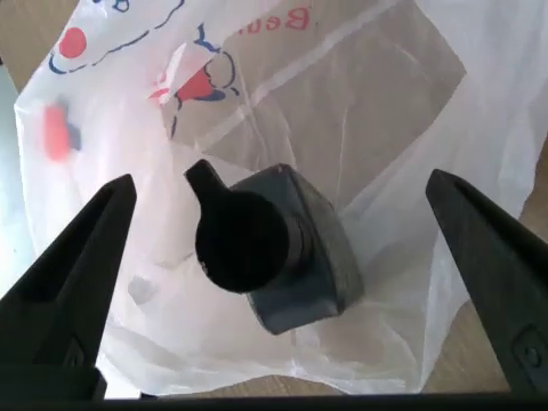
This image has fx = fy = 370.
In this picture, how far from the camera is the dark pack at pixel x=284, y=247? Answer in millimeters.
It's 109 mm away.
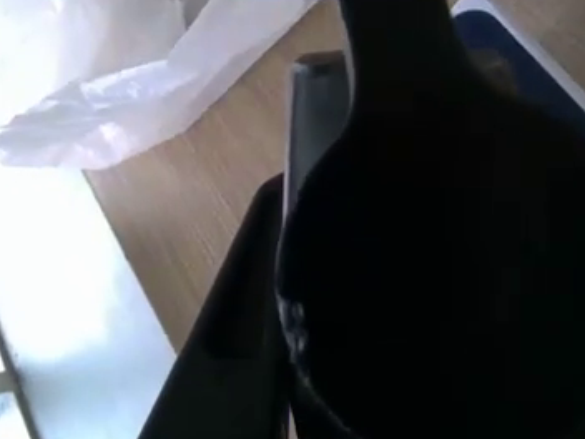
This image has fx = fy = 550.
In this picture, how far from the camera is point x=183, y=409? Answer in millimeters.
It's 76 mm away.
